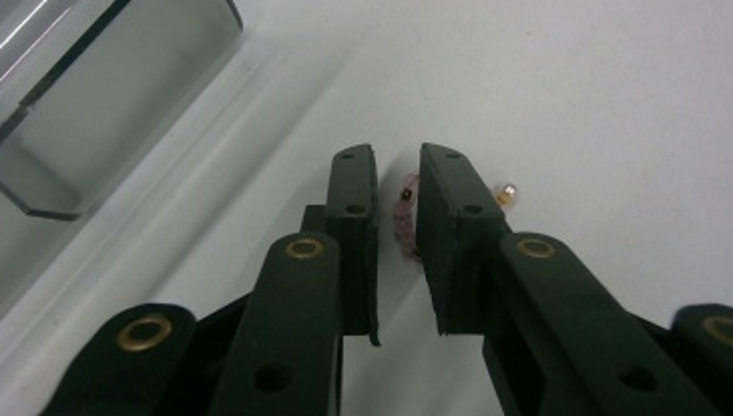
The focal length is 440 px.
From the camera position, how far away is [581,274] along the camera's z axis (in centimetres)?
6.6

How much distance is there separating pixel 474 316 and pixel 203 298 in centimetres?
6.8

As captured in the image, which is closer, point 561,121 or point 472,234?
point 472,234

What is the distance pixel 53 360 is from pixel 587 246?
0.138 m

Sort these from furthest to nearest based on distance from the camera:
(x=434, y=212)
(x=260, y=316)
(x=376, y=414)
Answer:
(x=376, y=414) → (x=434, y=212) → (x=260, y=316)

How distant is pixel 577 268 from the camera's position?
0.221 ft

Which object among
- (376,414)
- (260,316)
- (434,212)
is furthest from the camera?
(376,414)

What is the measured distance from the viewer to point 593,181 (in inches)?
4.44

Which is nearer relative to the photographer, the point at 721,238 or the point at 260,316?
the point at 260,316

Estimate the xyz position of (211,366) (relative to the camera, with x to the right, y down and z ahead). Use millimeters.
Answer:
(-23, 24, 66)

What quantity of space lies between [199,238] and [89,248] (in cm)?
2.9

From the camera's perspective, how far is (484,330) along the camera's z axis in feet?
0.262

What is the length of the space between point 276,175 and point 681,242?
0.346ft

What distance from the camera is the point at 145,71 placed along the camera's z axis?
0.088m

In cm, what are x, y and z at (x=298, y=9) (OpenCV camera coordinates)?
(-1.9, -5.6, 12.1)

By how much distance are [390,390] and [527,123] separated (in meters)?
0.077

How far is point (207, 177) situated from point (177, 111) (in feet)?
0.066

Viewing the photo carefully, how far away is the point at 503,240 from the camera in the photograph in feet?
0.243

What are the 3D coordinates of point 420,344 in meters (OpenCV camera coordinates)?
(0.013, 0.034, 0.109)

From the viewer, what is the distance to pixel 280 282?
0.220ft

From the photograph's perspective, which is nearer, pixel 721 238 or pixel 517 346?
pixel 517 346

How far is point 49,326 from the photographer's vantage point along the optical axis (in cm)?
11.1

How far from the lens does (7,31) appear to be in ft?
0.382
